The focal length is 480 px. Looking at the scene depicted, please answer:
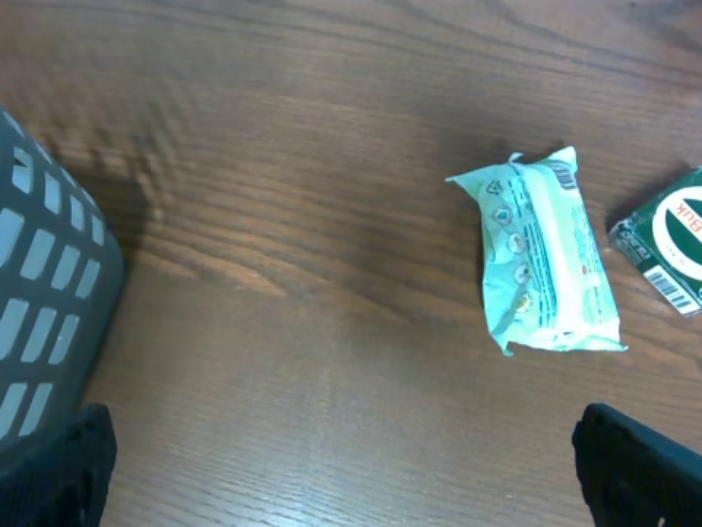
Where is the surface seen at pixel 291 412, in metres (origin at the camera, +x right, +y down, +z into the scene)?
(-0.035, 0.087, 0.278)

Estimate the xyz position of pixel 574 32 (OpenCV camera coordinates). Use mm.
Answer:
(159, -164, 339)

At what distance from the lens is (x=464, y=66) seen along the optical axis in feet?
1.107

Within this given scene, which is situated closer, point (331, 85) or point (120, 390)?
point (120, 390)

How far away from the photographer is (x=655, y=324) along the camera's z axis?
278 millimetres

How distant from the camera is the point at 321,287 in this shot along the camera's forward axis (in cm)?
29.9

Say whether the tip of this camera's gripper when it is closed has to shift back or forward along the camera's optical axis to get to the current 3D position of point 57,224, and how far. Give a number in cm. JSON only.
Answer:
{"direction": "forward", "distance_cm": 12.3}

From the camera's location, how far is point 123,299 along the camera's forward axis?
30.6cm

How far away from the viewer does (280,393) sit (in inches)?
11.10

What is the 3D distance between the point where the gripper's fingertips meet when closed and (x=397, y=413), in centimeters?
18.9

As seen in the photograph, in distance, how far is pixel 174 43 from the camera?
36.3 centimetres

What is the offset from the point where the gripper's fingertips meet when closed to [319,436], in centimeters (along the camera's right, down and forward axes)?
(-1.6, 6.6, 17.8)

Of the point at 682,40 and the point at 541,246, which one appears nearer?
the point at 541,246

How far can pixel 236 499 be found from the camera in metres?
0.267

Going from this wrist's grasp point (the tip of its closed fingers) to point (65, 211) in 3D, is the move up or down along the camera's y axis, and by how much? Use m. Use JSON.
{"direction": "up", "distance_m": 0.059}

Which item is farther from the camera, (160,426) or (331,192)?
(331,192)

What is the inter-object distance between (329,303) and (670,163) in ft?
0.773

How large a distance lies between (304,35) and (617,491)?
0.356 meters

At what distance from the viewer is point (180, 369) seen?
29.0cm

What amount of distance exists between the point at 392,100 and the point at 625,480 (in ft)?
0.980

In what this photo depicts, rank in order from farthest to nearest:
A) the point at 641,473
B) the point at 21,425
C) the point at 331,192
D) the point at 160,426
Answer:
the point at 331,192, the point at 160,426, the point at 21,425, the point at 641,473

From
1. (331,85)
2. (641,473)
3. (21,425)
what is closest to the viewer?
(641,473)

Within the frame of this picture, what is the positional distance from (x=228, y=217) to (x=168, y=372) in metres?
0.106

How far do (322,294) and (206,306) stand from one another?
0.074 m

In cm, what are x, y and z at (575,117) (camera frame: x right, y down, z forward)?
(15.0, -9.7, 32.0)

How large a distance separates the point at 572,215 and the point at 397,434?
6.15 inches

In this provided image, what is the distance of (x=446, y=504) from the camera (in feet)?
0.848
